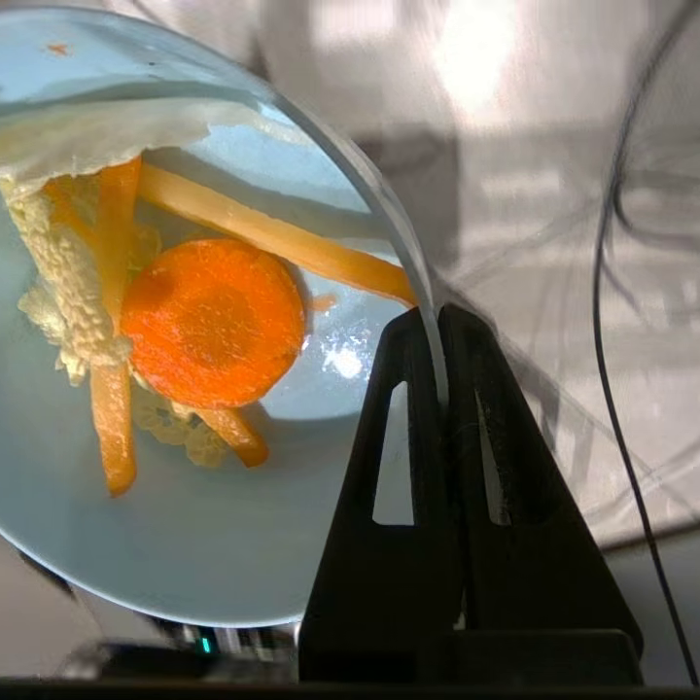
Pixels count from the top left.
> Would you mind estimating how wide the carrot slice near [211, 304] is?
approx. 3.4 cm
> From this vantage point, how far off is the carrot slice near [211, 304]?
approx. 11.7 cm
